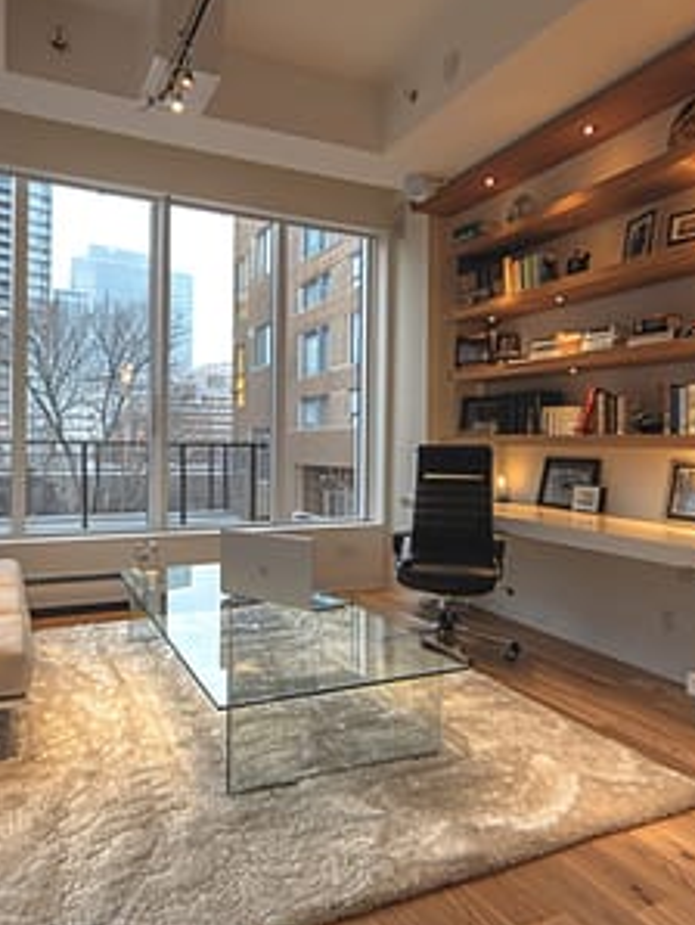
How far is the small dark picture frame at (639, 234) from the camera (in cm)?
337.8
